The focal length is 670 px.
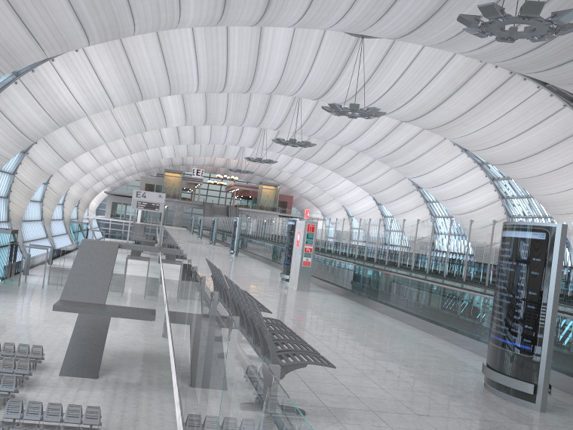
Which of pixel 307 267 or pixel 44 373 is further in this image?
pixel 44 373

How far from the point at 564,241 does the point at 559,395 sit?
205cm

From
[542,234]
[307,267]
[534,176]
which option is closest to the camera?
[542,234]

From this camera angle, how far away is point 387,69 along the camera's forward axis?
4544 centimetres

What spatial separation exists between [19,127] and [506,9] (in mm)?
30754

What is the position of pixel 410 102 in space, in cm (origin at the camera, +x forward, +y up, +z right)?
(4891, 809, 894)

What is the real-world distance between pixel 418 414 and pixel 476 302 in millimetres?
4974

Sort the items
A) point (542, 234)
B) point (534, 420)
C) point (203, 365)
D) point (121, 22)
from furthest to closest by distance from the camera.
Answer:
point (121, 22) > point (542, 234) > point (534, 420) > point (203, 365)

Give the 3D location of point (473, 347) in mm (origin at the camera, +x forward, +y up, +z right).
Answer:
(10287, -2010, 2837)

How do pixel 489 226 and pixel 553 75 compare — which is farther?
pixel 553 75

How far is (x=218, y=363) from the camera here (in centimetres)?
316

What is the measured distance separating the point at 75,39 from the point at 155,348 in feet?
49.0

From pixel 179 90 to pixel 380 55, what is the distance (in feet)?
47.7

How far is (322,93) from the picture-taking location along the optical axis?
49820 millimetres

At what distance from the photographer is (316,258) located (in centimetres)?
2095

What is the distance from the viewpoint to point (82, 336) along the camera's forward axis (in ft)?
91.1

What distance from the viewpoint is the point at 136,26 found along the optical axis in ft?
98.0

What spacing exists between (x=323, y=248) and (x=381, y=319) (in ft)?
43.0

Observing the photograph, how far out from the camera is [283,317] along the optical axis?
37.9ft

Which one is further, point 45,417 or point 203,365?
point 45,417

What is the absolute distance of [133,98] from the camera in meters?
47.3

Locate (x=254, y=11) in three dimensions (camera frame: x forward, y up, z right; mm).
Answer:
(30530, 9263, -1471)

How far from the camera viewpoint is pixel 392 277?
14297mm
